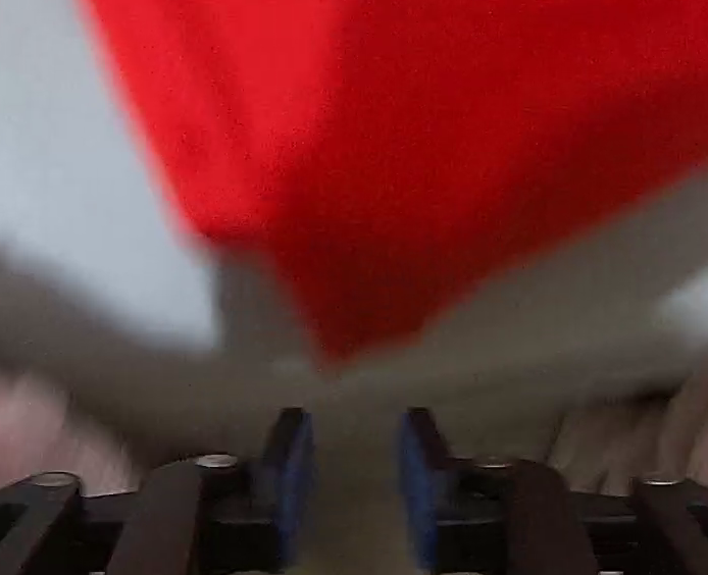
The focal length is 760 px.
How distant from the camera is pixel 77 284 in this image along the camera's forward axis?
16.4cm

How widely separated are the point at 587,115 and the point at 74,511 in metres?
0.147

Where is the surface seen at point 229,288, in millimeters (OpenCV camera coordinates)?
(-28, 0, 171)

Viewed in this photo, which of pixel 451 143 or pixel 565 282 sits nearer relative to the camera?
pixel 451 143

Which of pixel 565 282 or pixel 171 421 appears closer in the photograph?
pixel 171 421

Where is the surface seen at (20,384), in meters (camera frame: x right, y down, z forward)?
(-0.075, 0.023, 0.161)

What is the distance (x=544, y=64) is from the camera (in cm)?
17.8

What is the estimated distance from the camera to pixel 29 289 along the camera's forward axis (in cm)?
16.1

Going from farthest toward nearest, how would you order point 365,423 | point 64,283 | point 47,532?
point 365,423, point 64,283, point 47,532

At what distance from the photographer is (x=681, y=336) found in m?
0.218

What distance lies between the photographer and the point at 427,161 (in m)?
0.169

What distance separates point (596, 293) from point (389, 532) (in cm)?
8.7

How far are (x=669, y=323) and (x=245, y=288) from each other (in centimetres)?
12.7

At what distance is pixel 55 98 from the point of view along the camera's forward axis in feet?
0.550

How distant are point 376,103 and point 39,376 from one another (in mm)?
99

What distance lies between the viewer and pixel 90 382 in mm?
167

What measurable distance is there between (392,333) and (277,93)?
0.060 metres

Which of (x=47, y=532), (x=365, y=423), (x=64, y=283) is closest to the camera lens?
(x=47, y=532)

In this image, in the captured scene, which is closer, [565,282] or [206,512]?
[206,512]

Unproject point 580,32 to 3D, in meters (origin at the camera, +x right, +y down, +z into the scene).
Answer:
(0.058, -0.065, 0.182)

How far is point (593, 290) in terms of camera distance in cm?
20.7

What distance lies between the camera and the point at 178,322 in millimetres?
169

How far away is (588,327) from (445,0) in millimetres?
98
